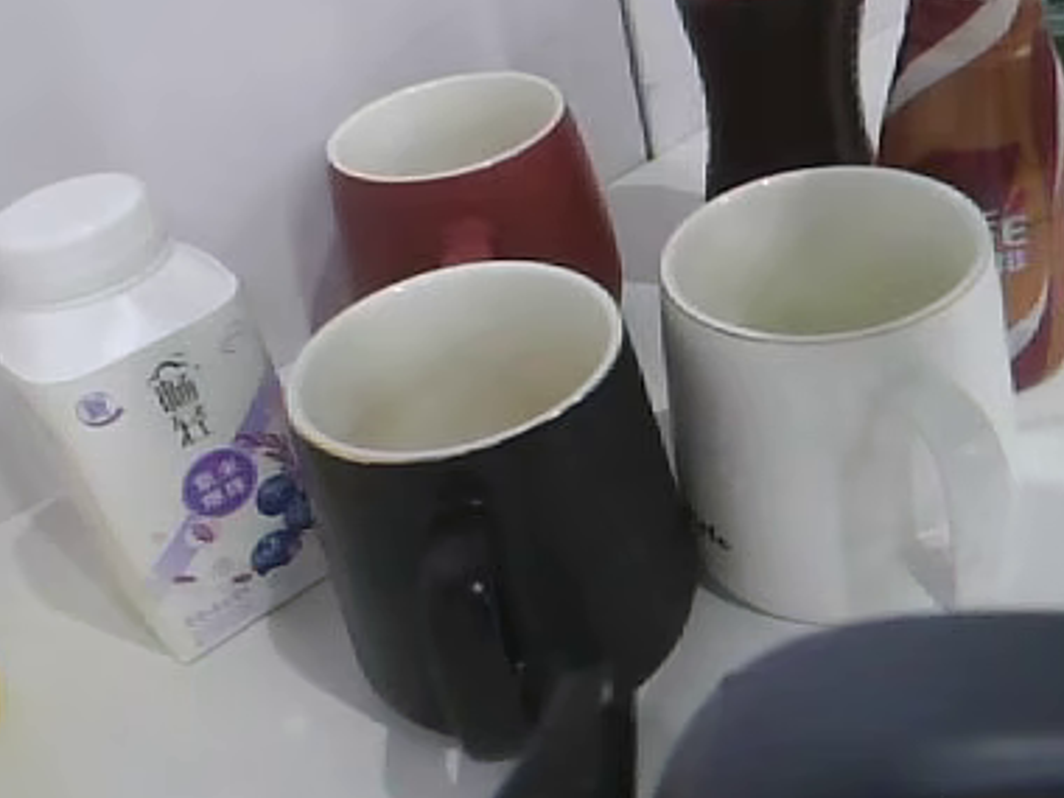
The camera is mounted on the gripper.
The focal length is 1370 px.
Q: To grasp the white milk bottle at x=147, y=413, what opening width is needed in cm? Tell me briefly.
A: Just about 5.7 cm.
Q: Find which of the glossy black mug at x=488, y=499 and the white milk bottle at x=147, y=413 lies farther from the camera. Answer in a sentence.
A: That's the white milk bottle.
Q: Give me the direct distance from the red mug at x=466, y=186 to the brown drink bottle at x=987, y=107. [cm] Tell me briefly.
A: Best guess: 15.5 cm.
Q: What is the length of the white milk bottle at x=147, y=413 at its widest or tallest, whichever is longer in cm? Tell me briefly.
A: Roughly 12.9 cm at its longest.
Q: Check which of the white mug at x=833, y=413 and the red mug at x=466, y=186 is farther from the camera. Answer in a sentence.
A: The red mug lies farther out.
